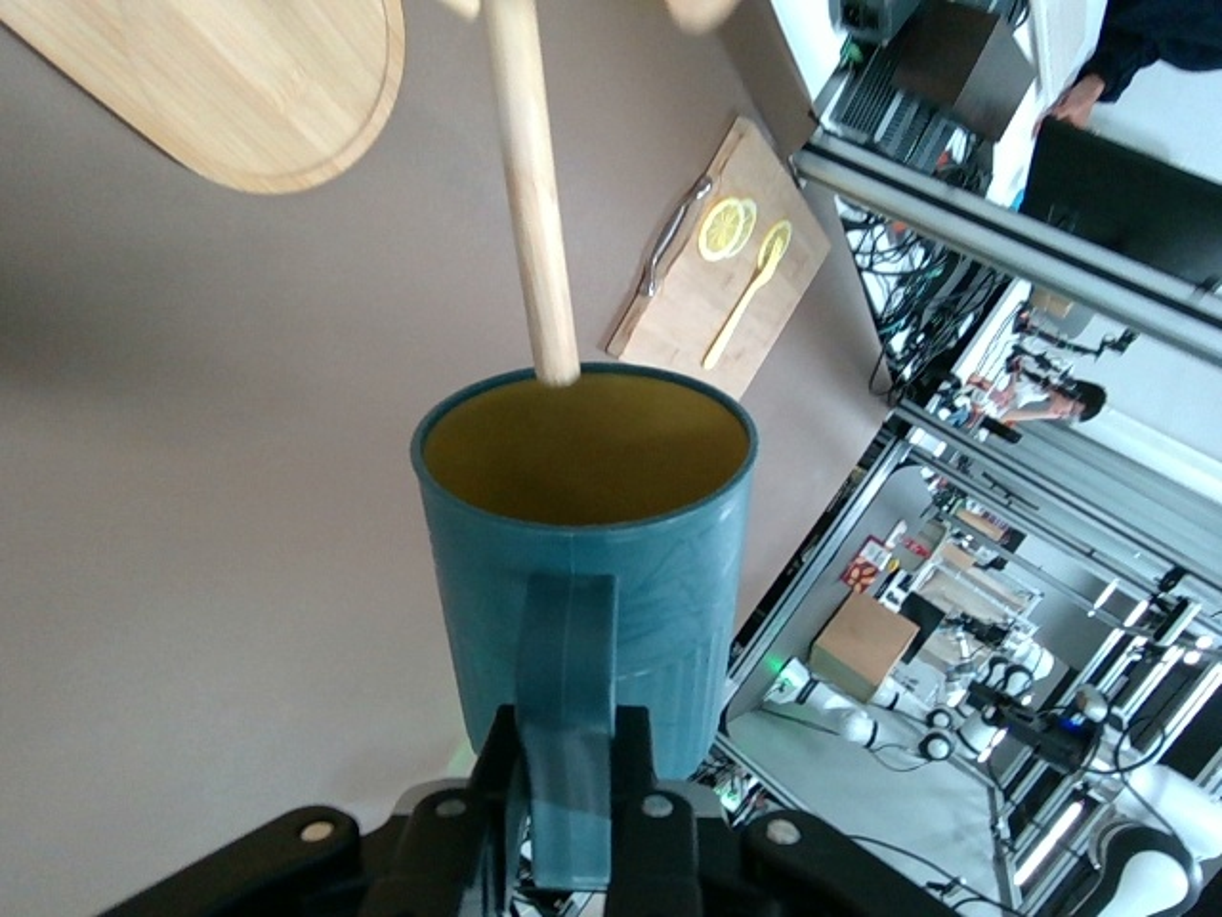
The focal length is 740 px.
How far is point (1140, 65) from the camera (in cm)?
151.2
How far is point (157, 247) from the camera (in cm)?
34.4
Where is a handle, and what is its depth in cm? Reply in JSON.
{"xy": [516, 52], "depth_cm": 14.1}
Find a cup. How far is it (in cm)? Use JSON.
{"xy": [587, 501], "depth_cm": 21.5}
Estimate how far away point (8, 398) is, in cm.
33.0
